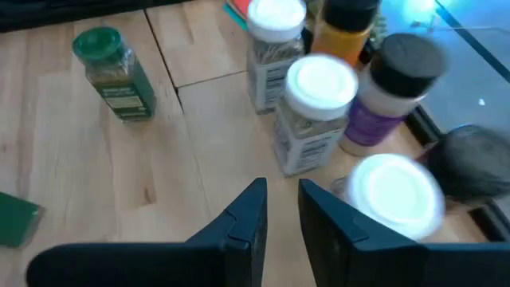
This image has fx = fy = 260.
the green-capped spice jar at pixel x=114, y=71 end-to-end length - 10.7 centimetres
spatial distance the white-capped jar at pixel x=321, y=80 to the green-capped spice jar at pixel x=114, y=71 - 20.3 centimetres
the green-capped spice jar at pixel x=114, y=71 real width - 5.0 centimetres
